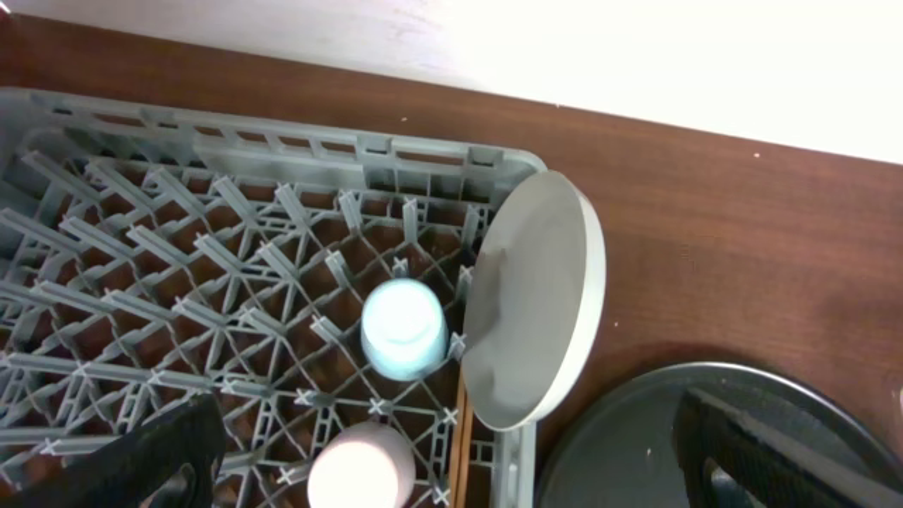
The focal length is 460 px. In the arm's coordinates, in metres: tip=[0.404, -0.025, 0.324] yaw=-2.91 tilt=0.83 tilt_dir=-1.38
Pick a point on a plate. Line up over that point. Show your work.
Plate: pixel (535, 318)
Spot straight below the gripper: (433, 430)
Error right in the picture ~ 0.071 m
Error up in the picture ~ 0.076 m
Picture right, in the arm's axes = (cos(yaw), sin(yaw)) = (cos(-2.91), sin(-2.91)) = (-0.973, -0.230)
Picture up, in the arm's axes = (-sin(yaw), cos(yaw)) = (0.230, -0.973)
Move = error right * picture right + error up * picture up = 0.071 * (-0.973, -0.230) + 0.076 * (0.230, -0.973) = (-0.052, -0.090) m
Target = tip + move = (0.404, -0.025) + (-0.052, -0.090) = (0.352, -0.115) m
Distance to move = sqrt((-0.052)**2 + (-0.090)**2) = 0.104 m
Already lined up (within 0.02 m)? 0.104 >= 0.02, so no
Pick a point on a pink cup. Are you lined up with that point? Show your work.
Pink cup: pixel (363, 466)
Spot straight below the gripper: (433, 430)
Error right in the picture ~ -0.046 m
Error up in the picture ~ -0.023 m
Picture right, in the arm's axes = (cos(yaw), sin(yaw)) = (cos(-2.91), sin(-2.91)) = (-0.973, -0.230)
Picture up, in the arm's axes = (-sin(yaw), cos(yaw)) = (0.230, -0.973)
Move = error right * picture right + error up * picture up = -0.046 * (-0.973, -0.230) + (-0.023) * (0.230, -0.973) = (0.039, 0.033) m
Target = tip + move = (0.404, -0.025) + (0.039, 0.033) = (0.443, 0.008) m
Distance to move = sqrt(0.039**2 + 0.033**2) = 0.051 m
Lined up (within 0.02 m)? 0.051 >= 0.02, so no
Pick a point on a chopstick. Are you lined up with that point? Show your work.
Chopstick: pixel (462, 438)
Spot straight below the gripper: (433, 430)
Error right in the picture ~ 0.024 m
Error up in the picture ~ -0.006 m
Picture right, in the arm's axes = (cos(yaw), sin(yaw)) = (cos(-2.91), sin(-2.91)) = (-0.973, -0.230)
Picture up, in the arm's axes = (-sin(yaw), cos(yaw)) = (0.230, -0.973)
Move = error right * picture right + error up * picture up = 0.024 * (-0.973, -0.230) + (-0.006) * (0.230, -0.973) = (-0.025, 0.000) m
Target = tip + move = (0.404, -0.025) + (-0.025, 0.000) = (0.379, -0.025) m
Distance to move = sqrt((-0.025)**2 + 0.000**2) = 0.025 m
Lined up (within 0.02 m)? 0.025 >= 0.02, so no
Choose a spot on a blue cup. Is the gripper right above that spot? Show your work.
Blue cup: pixel (405, 328)
Spot straight below the gripper: (433, 430)
Error right in the picture ~ -0.022 m
Error up in the picture ~ 0.067 m
Picture right, in the arm's axes = (cos(yaw), sin(yaw)) = (cos(-2.91), sin(-2.91)) = (-0.973, -0.230)
Picture up, in the arm's axes = (-sin(yaw), cos(yaw)) = (0.230, -0.973)
Move = error right * picture right + error up * picture up = -0.022 * (-0.973, -0.230) + 0.067 * (0.230, -0.973) = (0.037, -0.060) m
Target = tip + move = (0.404, -0.025) + (0.037, -0.060) = (0.441, -0.085) m
Distance to move = sqrt(0.037**2 + (-0.060)**2) = 0.070 m
Lined up (within 0.02 m)? 0.070 >= 0.02, so no
